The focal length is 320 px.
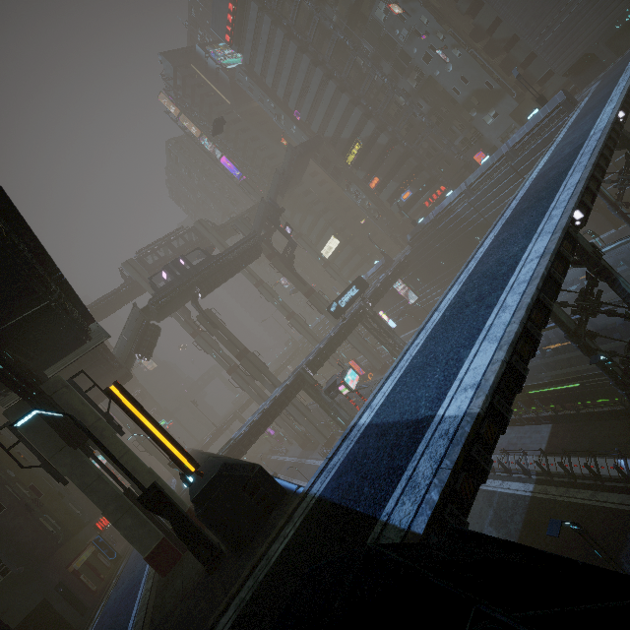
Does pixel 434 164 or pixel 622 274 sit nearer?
pixel 622 274

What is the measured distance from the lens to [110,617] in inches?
552

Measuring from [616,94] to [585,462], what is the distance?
68.7 feet

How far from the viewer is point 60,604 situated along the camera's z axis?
60.5 ft

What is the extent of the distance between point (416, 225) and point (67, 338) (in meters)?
44.7

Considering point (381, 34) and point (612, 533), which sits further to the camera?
point (381, 34)

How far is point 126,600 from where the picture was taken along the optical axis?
46.5 feet

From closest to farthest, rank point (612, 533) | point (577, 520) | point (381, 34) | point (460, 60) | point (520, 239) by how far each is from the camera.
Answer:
point (520, 239), point (612, 533), point (577, 520), point (460, 60), point (381, 34)

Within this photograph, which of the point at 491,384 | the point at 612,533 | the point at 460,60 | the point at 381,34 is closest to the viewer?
the point at 491,384

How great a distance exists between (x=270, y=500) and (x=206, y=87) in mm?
92781

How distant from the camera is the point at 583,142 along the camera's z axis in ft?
50.6

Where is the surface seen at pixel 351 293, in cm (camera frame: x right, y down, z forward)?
(483, -277, 4125)

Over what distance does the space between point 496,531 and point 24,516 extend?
27721 millimetres

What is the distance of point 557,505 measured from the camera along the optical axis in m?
15.8

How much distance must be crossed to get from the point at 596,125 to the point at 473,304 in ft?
48.8

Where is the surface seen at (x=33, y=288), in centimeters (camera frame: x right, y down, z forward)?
(-1025, -95, 1149)

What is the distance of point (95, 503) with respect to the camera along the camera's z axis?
1245cm

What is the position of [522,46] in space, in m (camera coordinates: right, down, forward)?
(25.28, -32.73, 38.44)

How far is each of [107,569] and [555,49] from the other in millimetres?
66916

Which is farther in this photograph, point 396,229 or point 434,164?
point 396,229

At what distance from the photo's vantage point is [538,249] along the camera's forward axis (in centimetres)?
912

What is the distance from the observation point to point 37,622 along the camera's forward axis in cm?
1797

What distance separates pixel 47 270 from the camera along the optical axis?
40.5 ft
